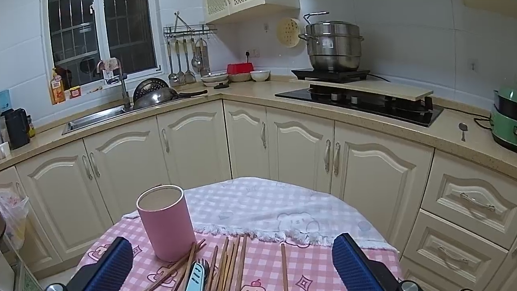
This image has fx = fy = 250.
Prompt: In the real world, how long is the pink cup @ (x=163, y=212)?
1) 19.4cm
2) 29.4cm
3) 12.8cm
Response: 3) 12.8cm

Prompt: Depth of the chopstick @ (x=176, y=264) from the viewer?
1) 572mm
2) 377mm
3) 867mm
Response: 2) 377mm

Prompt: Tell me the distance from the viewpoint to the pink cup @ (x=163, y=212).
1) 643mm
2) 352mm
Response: 2) 352mm

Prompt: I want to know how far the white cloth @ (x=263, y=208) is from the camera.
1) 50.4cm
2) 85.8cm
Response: 1) 50.4cm

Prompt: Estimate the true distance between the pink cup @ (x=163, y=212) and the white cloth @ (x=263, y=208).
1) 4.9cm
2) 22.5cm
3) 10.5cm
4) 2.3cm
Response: 2) 22.5cm

